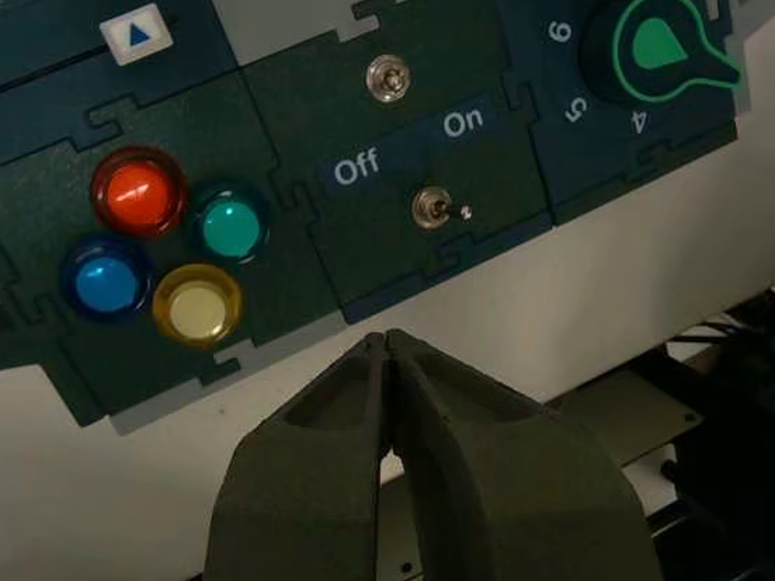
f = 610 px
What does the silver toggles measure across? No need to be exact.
17 mm
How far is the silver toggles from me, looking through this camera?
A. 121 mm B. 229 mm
B.
